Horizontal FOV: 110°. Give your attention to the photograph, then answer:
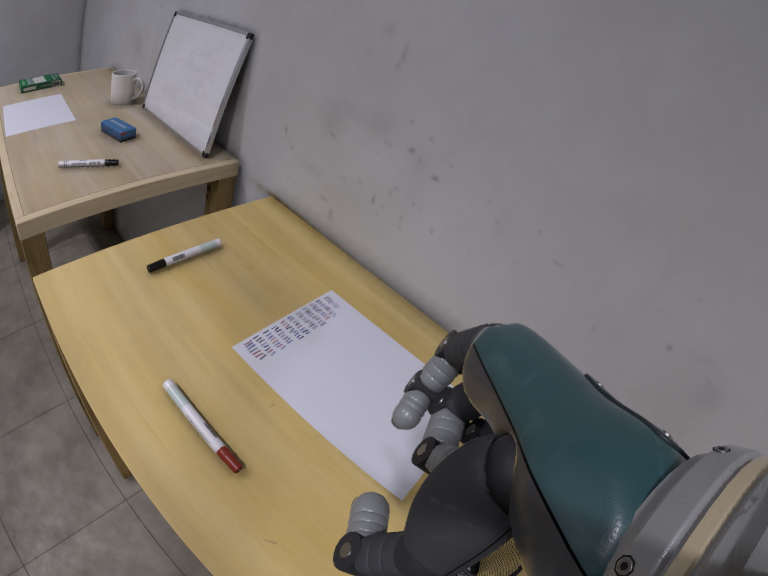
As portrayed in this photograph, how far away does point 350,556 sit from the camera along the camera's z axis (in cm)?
12.2

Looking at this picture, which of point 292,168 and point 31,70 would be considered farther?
point 31,70

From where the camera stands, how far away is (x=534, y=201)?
0.514 m

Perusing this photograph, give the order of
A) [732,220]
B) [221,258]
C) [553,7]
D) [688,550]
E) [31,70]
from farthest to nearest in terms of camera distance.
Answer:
[31,70] → [221,258] → [553,7] → [732,220] → [688,550]

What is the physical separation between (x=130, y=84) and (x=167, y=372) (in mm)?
953

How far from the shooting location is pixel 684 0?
0.945 feet

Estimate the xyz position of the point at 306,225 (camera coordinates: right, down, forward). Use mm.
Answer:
(-156, -126, 787)

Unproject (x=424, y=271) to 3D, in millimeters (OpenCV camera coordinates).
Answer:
(68, -28, 668)

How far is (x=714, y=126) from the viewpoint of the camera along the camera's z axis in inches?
13.06

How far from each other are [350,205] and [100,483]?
104.8 cm

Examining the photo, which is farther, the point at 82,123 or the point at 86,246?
the point at 86,246

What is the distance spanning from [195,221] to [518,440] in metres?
0.727

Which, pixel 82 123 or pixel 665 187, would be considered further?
pixel 82 123

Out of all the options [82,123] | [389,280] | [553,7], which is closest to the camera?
[553,7]

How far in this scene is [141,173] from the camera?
27.35 inches

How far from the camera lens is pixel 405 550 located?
0.104 m

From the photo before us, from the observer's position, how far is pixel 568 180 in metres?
0.475

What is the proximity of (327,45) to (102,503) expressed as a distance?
4.130 ft

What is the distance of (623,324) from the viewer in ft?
1.616

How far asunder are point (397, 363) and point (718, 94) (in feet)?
1.895

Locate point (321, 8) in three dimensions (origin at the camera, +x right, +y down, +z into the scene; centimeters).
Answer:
(-11.1, -49.7, 58.3)

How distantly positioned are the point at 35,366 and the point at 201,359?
3.653ft

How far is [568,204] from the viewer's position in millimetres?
486
